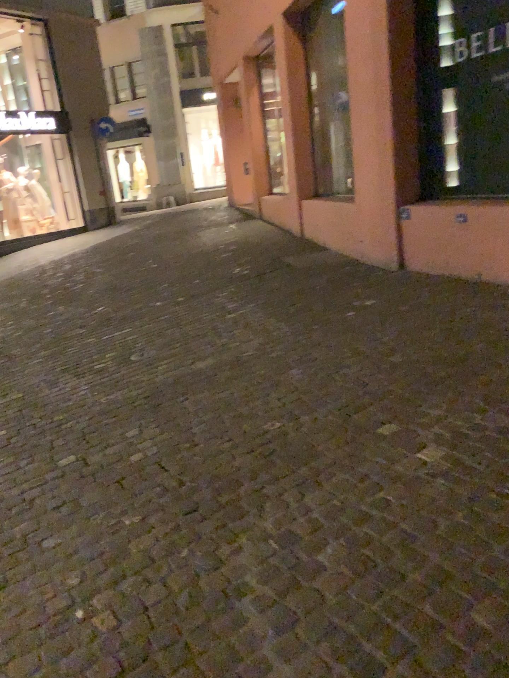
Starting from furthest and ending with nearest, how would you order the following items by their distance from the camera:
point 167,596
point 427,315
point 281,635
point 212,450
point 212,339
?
point 212,339 > point 427,315 > point 212,450 > point 167,596 > point 281,635

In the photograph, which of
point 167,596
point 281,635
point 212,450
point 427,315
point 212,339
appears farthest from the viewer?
point 212,339

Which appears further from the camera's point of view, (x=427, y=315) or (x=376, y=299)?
(x=376, y=299)

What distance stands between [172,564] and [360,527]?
716 mm

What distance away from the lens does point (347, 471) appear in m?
2.48

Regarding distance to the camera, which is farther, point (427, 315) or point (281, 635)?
point (427, 315)

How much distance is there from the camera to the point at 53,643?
6.01 ft

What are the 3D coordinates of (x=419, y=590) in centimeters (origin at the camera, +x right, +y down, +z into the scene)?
(51, 80, 174)

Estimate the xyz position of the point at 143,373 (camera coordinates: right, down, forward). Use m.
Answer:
(-0.84, 0.32, 4.27)

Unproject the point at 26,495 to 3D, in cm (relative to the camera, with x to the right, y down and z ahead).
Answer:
(-114, 83, 283)

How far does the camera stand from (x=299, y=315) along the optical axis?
4.95 meters

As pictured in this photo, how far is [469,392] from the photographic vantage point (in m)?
2.97

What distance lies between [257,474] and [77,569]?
864 millimetres

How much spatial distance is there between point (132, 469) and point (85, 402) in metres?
1.21

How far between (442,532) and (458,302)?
2839mm

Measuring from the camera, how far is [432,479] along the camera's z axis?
2.29m

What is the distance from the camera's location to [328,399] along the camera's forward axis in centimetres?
323

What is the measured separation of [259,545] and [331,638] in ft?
1.71

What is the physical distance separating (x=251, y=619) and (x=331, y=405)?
5.08ft

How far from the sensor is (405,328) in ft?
13.5

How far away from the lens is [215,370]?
13.2ft

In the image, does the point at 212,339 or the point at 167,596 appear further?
the point at 212,339

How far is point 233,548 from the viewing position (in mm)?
2121
